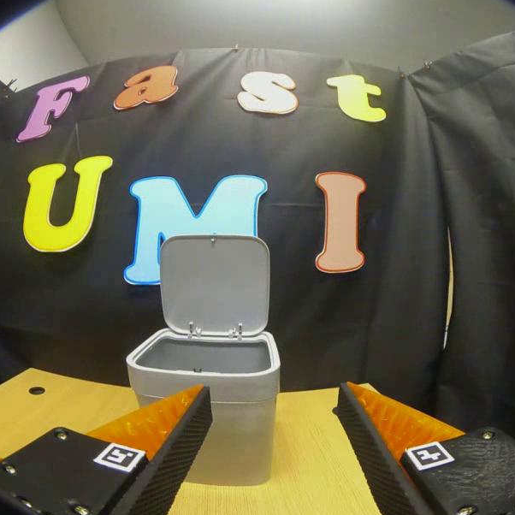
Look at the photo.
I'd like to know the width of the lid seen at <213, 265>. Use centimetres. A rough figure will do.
19 centimeters
